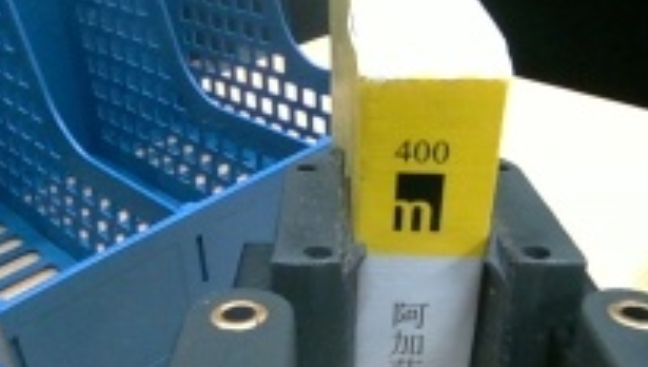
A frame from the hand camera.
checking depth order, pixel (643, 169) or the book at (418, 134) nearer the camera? The book at (418, 134).
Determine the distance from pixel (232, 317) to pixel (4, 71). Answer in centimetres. Approx. 35.1 cm.
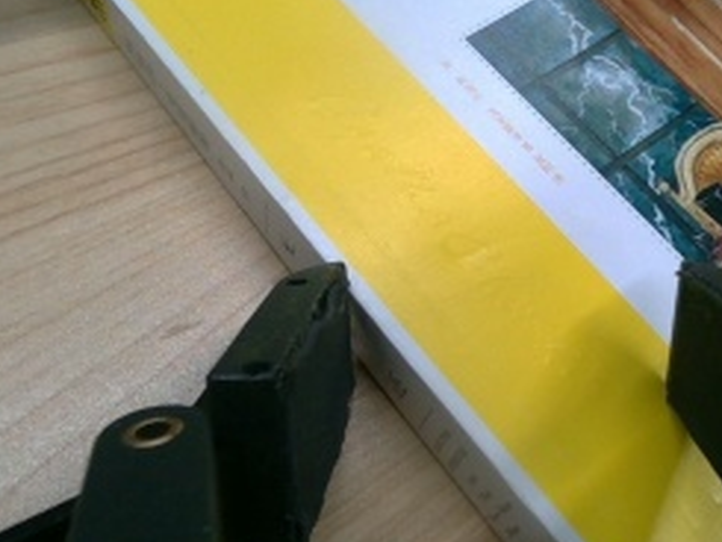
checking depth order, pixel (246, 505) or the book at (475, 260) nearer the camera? Pixel (246, 505).
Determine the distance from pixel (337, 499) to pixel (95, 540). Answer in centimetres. Approx. 5.0 cm.
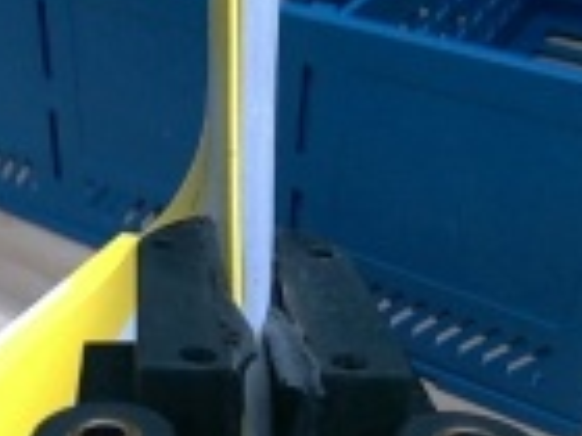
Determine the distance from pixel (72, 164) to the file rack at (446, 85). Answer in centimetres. Approx. 12.3 cm.
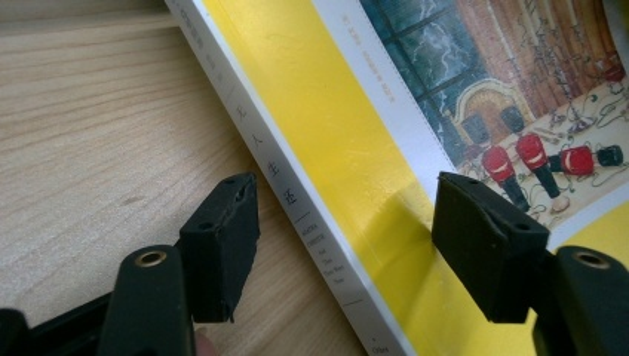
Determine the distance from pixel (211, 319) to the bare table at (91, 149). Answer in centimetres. Approx. 7.2 cm.
